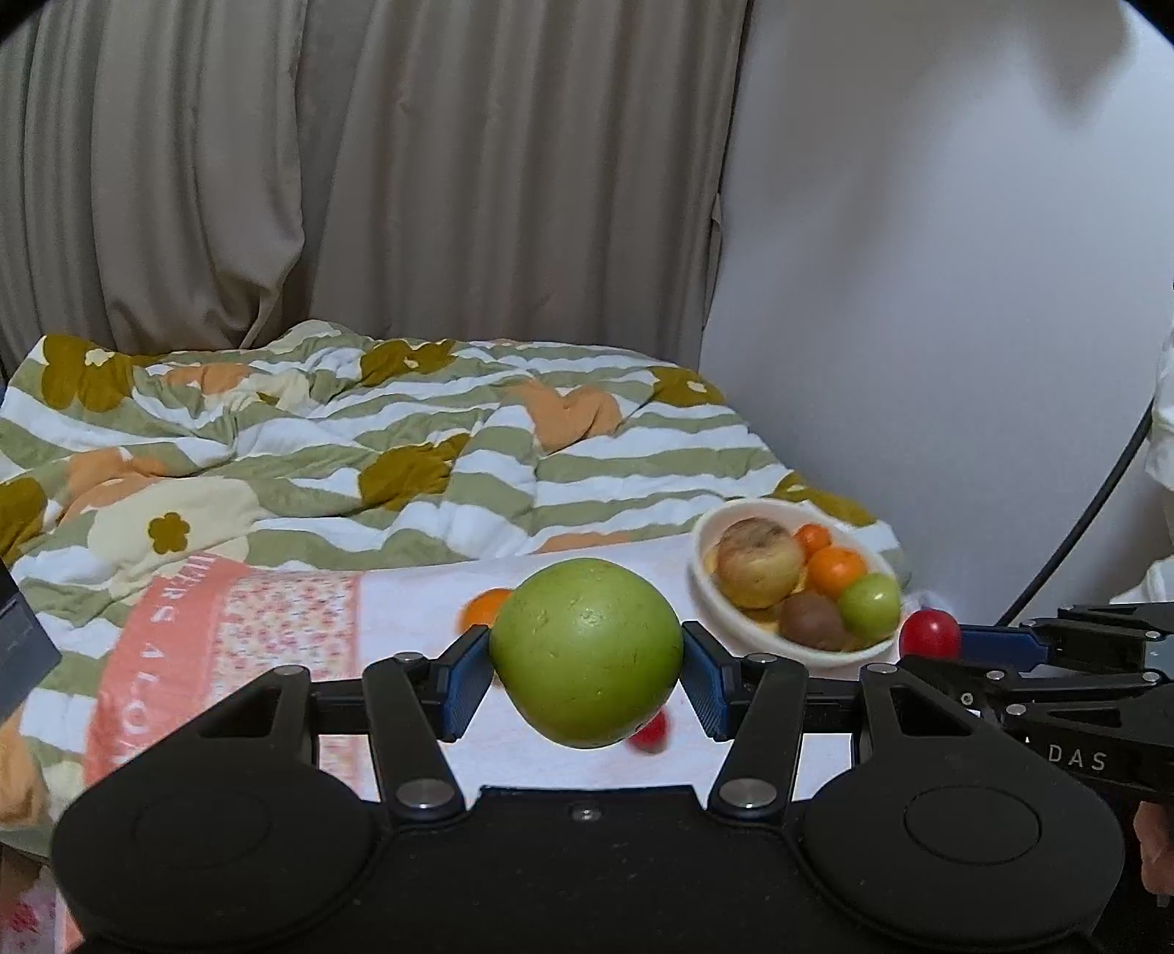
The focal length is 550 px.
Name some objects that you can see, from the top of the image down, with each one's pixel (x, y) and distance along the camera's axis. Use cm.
1. striped floral blanket: [323, 445]; 82.2 cm
2. orange fruit: [813, 538]; 47.6 cm
3. brown potato: [759, 563]; 39.4 cm
4. orange fruit: [830, 570]; 42.8 cm
5. orange fruit: [484, 607]; 33.9 cm

